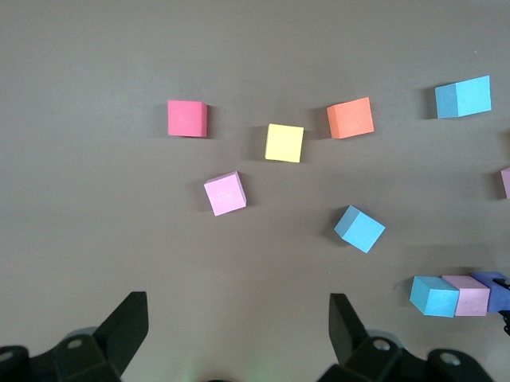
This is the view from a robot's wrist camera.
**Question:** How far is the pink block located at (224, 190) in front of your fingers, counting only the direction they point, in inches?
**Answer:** 15.8 in

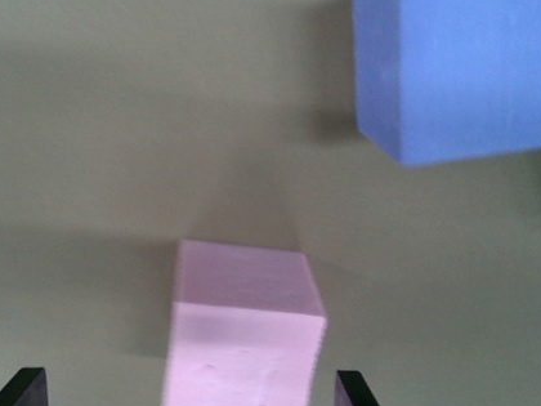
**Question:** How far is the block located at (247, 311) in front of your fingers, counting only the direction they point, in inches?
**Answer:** 1.1 in

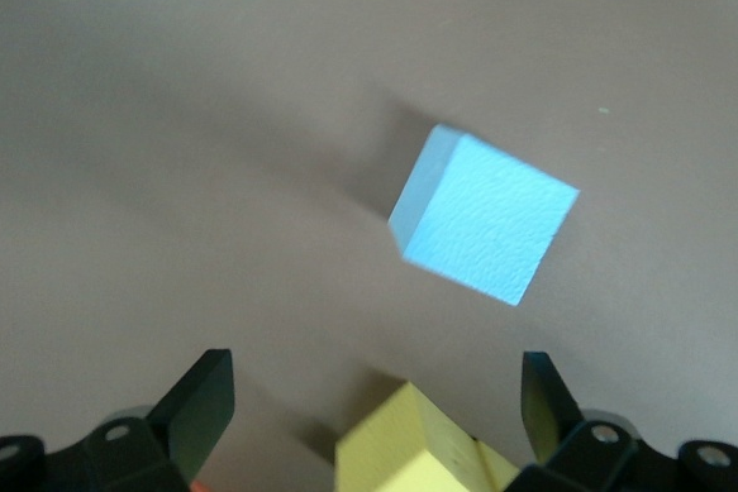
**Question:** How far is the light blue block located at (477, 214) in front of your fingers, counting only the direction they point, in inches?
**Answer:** 2.0 in

